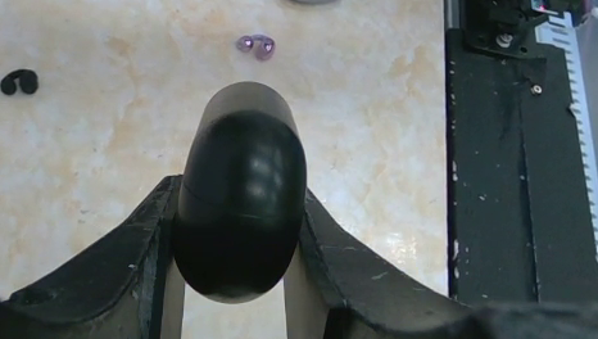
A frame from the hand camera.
Comparing the point at (454, 176) and the point at (240, 139), the more distant object is the point at (454, 176).
Comparing the point at (590, 254) and the point at (335, 248), the more distant object is the point at (590, 254).
Comparing the point at (148, 229) and the point at (556, 242), the more distant object is the point at (556, 242).
The depth of the point at (218, 84) is 43.5 cm.
The actual distance between the point at (556, 242) and the point at (240, 139) is close to 41.7 cm.
Taking depth into account, the point at (590, 254) and the point at (454, 176) are 11.6 cm apart.
The distance of the point at (218, 84) from the point at (148, 229) is about 34.3 cm.
